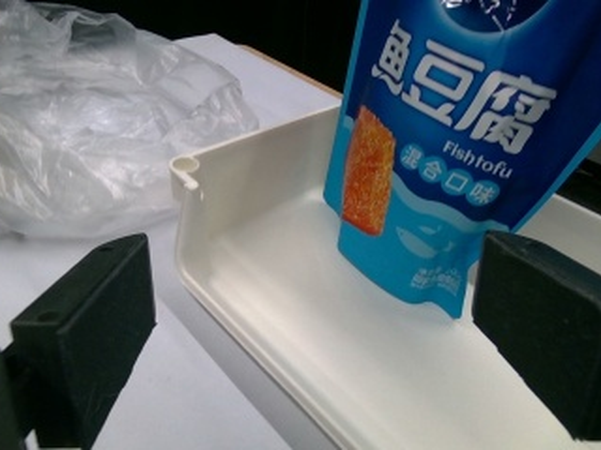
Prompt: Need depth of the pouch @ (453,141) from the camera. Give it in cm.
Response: 23 centimetres

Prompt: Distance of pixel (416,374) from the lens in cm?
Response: 25 centimetres

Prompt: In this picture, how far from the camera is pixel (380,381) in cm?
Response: 24 centimetres

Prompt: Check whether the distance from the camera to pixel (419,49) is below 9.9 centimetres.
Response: No

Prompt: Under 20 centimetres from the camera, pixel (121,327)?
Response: Yes

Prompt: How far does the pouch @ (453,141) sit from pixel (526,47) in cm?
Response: 5 centimetres

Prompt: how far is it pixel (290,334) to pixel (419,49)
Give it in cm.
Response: 19 centimetres

